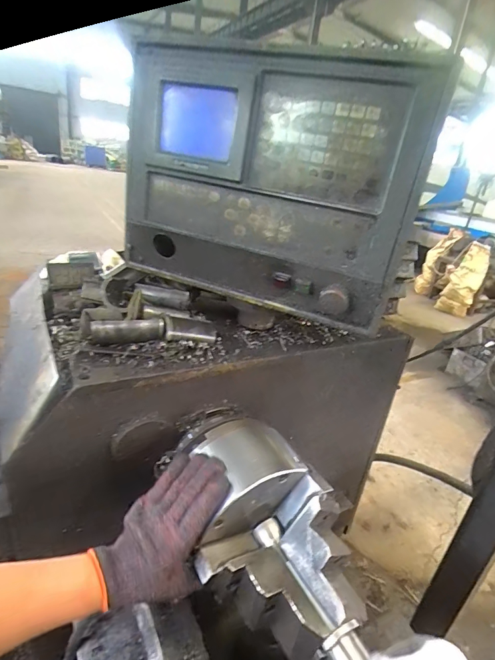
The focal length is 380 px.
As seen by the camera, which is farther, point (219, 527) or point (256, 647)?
point (256, 647)

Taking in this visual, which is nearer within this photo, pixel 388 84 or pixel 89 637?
pixel 388 84

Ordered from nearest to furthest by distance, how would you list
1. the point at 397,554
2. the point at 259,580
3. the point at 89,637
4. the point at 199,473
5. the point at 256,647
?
the point at 259,580
the point at 199,473
the point at 89,637
the point at 256,647
the point at 397,554

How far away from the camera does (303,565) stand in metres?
0.435

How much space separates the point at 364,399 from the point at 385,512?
4.077 feet

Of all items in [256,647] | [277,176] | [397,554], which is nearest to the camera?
[277,176]

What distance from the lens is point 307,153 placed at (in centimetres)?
49.9

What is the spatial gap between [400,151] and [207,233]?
0.938ft

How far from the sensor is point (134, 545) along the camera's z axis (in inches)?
17.03

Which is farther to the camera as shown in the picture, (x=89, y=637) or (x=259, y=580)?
(x=89, y=637)

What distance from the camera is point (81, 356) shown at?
553mm

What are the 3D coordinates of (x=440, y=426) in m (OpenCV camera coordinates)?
(1.231, 0.614, 2.406)

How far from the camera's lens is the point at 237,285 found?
0.620 metres

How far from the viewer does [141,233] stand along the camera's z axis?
61.6 cm

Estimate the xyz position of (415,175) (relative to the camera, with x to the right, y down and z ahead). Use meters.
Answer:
(0.204, -0.187, 0.458)

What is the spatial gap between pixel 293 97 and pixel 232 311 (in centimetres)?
40.8

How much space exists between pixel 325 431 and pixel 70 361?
1.780ft

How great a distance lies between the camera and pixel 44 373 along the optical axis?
20.36 inches

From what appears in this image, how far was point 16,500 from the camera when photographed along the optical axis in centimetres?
53.2

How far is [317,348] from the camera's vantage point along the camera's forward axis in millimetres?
705

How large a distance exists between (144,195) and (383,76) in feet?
1.207

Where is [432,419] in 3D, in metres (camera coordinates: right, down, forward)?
(1.216, 0.587, 2.470)

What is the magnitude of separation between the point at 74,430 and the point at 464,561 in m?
0.867
